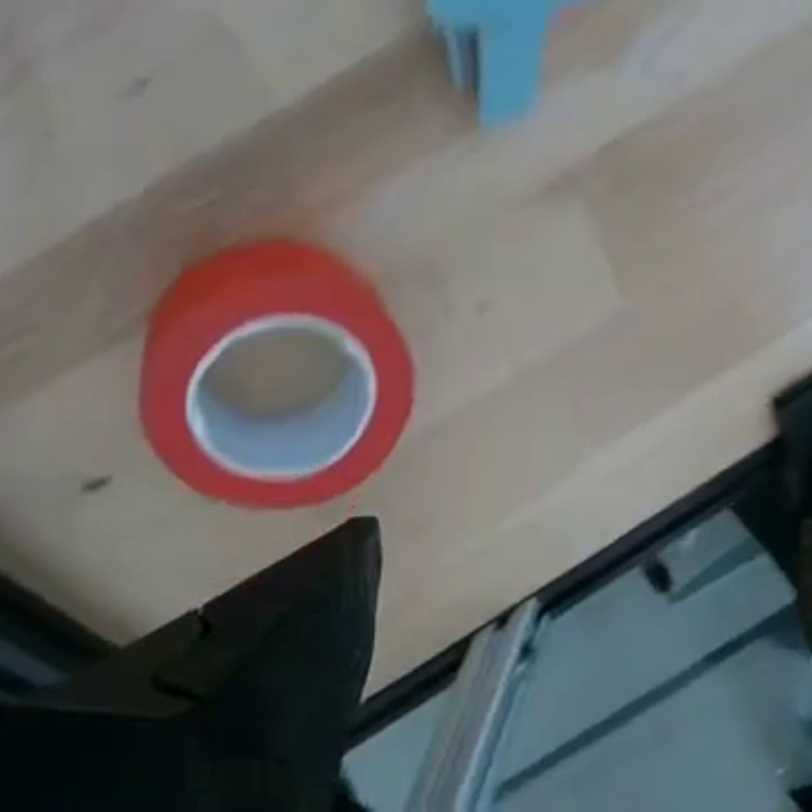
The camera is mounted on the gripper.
Would you say the small blue staple remover at (x=499, y=57) is left or right of the gripper?
=> left
Would you say the red tape roll at (x=274, y=373) is left or right of the gripper?
=> left
